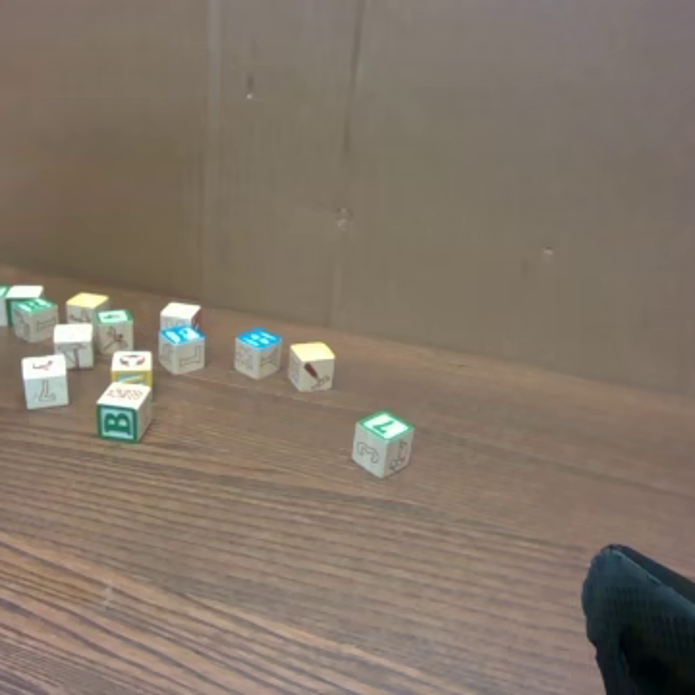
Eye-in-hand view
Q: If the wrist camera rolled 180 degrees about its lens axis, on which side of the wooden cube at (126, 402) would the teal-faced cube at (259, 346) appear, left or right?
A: Left
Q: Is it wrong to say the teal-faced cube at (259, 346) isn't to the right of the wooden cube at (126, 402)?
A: Yes
